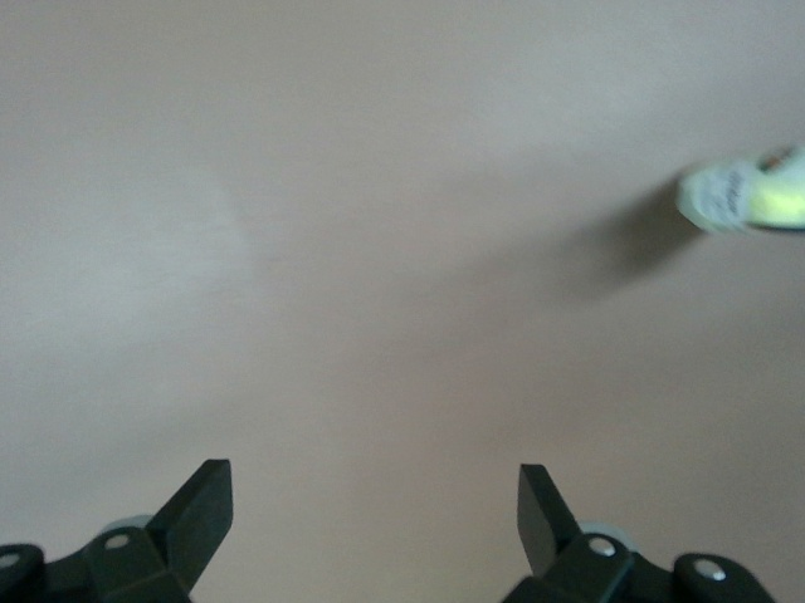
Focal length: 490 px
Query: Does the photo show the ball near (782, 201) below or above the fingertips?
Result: The ball near (782, 201) appears above the fingertips in the photo.
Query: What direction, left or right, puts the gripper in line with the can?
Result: Right for the can.
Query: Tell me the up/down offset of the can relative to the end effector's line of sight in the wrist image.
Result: 5 inches up in the tool frame.
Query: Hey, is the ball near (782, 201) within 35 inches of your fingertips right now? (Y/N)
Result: Y
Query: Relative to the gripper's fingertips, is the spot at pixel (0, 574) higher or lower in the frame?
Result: The spot at pixel (0, 574) is lower in the frame.
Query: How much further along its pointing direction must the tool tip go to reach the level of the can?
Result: Looks like 11 inches.
